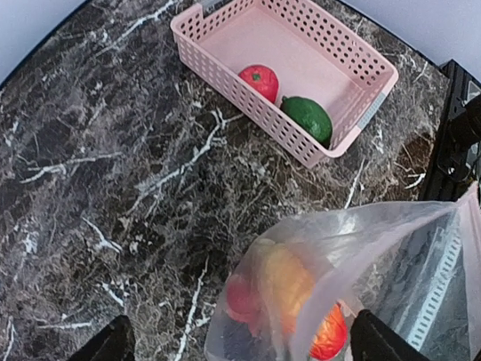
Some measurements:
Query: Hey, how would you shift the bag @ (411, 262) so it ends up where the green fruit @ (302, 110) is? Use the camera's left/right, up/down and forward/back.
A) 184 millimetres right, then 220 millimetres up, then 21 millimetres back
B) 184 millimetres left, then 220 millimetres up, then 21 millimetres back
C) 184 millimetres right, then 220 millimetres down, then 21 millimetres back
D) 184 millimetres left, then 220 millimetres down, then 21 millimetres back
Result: B) 184 millimetres left, then 220 millimetres up, then 21 millimetres back
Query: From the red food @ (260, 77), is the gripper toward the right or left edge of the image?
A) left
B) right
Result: A) left
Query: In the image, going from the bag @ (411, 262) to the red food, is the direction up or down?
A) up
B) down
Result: A) up
